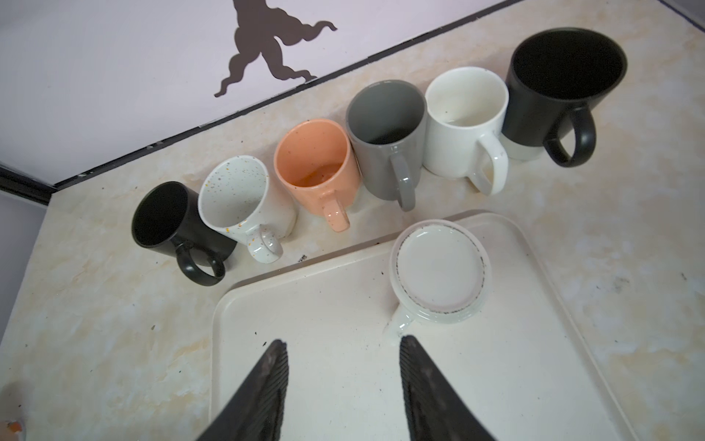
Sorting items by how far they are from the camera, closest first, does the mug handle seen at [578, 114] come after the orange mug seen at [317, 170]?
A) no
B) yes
A) no
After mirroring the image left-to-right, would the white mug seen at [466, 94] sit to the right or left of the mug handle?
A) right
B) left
A) right
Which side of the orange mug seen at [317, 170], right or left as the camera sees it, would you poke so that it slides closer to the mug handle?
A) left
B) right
A) left
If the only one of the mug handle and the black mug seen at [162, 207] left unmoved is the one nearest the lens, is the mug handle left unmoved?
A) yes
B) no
A) yes
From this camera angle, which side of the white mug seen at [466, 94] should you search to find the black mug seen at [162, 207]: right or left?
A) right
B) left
B) left
